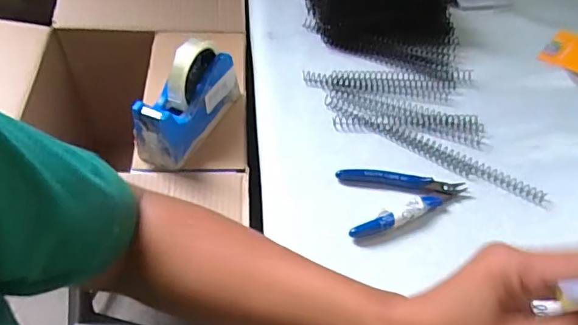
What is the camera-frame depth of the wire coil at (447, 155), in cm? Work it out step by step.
Edges: (324, 100), (546, 206)
Actual span across the view ≈ 25.1 cm
Span in pixels = sqrt((546 - 324)^2 + (206 - 100)^2) = 246 px
Focal length ≈ 490 px
Depth = focal length * actual span / span in pixels = 490 * 25.1 / 246 = 50.0 cm
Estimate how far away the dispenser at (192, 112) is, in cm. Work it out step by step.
Edges: (229, 53), (141, 161)
Actual span across the view ≈ 17.3 cm
Span in pixels = sqrt((229 - 141)^2 + (161 - 53)^2) = 139 px
Depth = focal length * actual span / span in pixels = 490 * 17.3 / 139 = 61.0 cm
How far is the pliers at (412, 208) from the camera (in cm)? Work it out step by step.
Edges: (335, 174), (466, 189)
Actual span across the view ≈ 12.2 cm
Span in pixels = sqrt((466 - 335)^2 + (189 - 174)^2) = 132 px
Depth = focal length * actual span / span in pixels = 490 * 12.2 / 132 = 45.3 cm
